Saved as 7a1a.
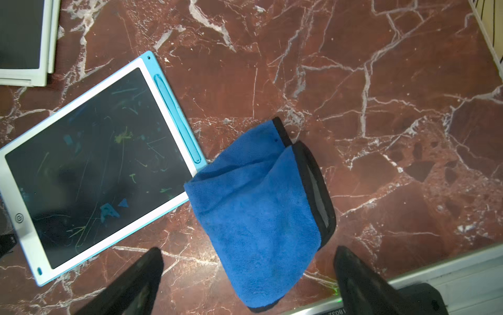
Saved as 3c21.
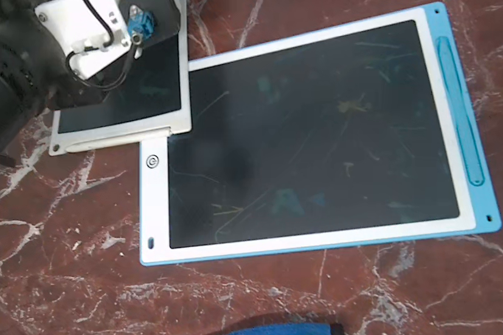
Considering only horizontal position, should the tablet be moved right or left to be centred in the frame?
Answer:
Left
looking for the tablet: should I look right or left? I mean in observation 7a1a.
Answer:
Left
